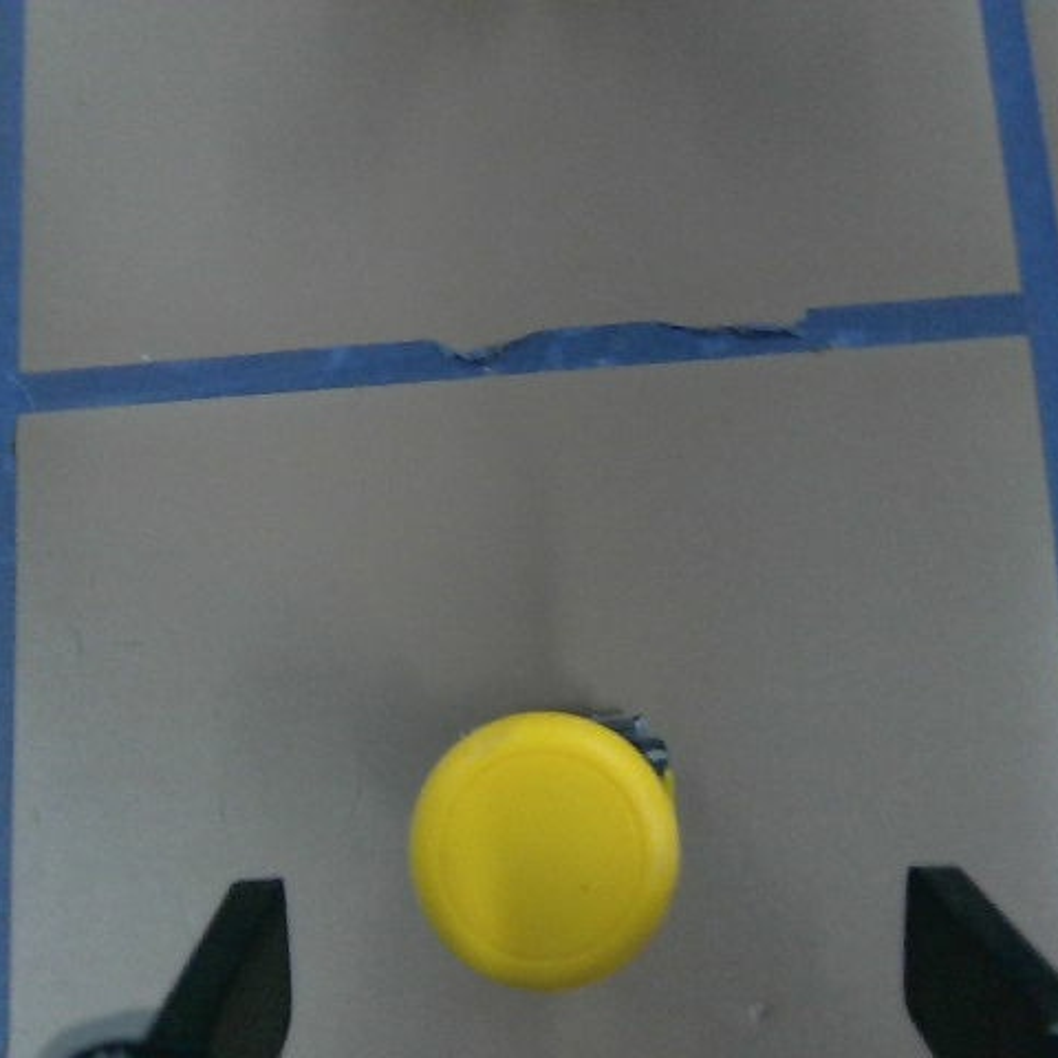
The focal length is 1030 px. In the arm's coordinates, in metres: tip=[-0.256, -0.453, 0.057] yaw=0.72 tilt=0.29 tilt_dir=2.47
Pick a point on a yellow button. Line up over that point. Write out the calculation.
Yellow button: at (545, 843)
Where the gripper would land: (588, 887)
Error right in the picture ≈ -0.007 m
Error up in the picture ≈ 0.007 m
Picture right, in the arm's axes = (cos(yaw), sin(yaw)) = (cos(0.72), sin(0.72)) = (0.752, 0.659)
Picture up, in the arm's axes = (-sin(yaw), cos(yaw)) = (-0.659, 0.752)
Move = error right * picture right + error up * picture up = -0.007 * (0.752, 0.659) + 0.007 * (-0.659, 0.752) = (-0.010, 0.001) m
Goal = tip + move = (-0.256, -0.453) + (-0.010, 0.001) = (-0.266, -0.452) m
Distance to move = sqrt((-0.010)^2 + 0.001^2) = 0.010 m
Lined up to begin with (within 0.02 m)? 0.010 < 0.02, so yes
